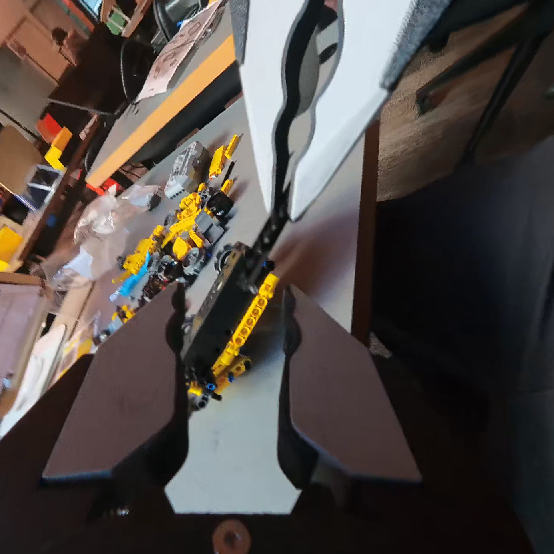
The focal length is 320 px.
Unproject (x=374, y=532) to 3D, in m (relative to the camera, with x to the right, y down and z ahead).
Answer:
(0.015, 0.041, 0.049)

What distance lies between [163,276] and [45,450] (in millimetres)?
395

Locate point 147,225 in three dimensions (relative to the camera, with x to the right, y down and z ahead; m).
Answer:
(-0.255, -0.095, 0.611)

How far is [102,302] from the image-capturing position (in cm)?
56.4

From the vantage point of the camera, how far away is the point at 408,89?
146.3 centimetres

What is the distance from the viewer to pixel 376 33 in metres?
0.131

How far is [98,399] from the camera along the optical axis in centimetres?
7.0

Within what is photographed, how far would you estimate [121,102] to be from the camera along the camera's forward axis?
90.2cm

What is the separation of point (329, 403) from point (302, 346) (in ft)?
0.070

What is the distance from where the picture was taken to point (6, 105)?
188.27 inches

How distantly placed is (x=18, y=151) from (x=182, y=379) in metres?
2.327

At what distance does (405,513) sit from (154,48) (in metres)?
1.103

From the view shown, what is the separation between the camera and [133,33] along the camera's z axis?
3.076 meters

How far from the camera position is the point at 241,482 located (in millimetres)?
215

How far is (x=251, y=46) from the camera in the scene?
5.89 inches

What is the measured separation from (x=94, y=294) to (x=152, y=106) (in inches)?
16.19

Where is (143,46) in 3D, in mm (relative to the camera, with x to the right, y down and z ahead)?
(-349, -575, 863)

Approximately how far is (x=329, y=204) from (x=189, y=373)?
0.655 feet
